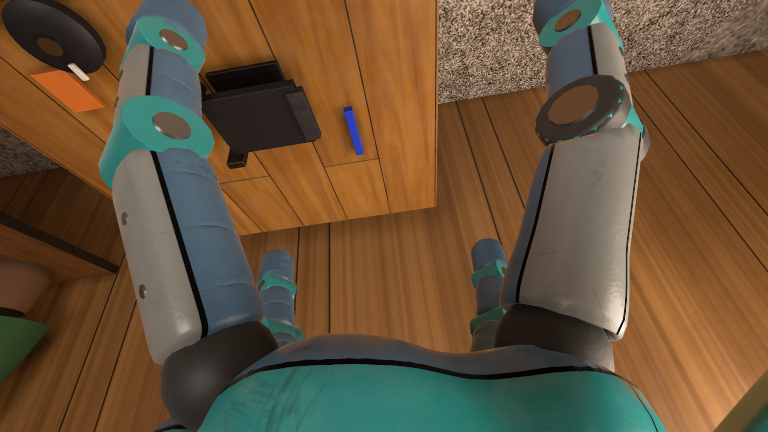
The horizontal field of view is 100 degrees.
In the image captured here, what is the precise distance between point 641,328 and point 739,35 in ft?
5.265

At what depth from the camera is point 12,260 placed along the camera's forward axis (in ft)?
4.125

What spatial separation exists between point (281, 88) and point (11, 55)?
0.428 metres

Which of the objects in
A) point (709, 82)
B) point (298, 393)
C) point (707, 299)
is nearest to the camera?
point (298, 393)

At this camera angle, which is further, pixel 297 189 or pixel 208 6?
pixel 297 189

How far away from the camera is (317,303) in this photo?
49.46 inches

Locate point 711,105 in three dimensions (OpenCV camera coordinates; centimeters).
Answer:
(153.0, -51.6, 150.3)

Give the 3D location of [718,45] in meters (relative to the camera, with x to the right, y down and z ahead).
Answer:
(1.663, -0.848, 1.600)

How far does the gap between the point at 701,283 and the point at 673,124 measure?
0.781m

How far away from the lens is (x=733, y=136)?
1401 mm

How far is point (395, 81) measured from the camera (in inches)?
24.33

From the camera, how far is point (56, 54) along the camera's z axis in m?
0.477

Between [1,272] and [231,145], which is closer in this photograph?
[231,145]

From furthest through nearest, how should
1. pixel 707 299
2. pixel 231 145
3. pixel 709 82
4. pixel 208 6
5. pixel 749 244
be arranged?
1. pixel 709 82
2. pixel 749 244
3. pixel 707 299
4. pixel 231 145
5. pixel 208 6

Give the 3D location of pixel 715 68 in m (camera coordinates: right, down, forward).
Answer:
(1.668, -0.742, 1.620)

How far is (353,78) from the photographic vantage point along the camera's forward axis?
0.604 meters

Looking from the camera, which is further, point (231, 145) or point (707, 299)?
point (707, 299)

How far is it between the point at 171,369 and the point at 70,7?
2.239ft

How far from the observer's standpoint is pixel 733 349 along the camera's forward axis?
1.003 metres

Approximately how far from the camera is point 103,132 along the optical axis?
657 millimetres

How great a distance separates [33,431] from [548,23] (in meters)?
1.865

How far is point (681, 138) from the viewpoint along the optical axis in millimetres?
1431

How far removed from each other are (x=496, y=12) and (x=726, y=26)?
3.763ft
